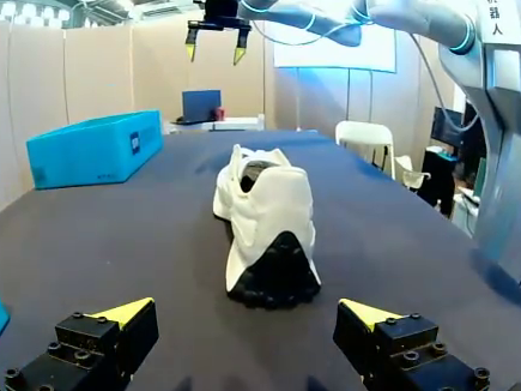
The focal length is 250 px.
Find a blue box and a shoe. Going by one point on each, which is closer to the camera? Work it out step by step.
Blue box: pixel (102, 150), depth ≈ 49.5 cm
Shoe: pixel (262, 196), depth ≈ 19.2 cm
Compare the depths: 19.2 < 49.5
Closer: shoe
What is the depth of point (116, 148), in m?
0.499
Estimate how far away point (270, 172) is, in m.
0.189
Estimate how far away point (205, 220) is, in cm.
37.6
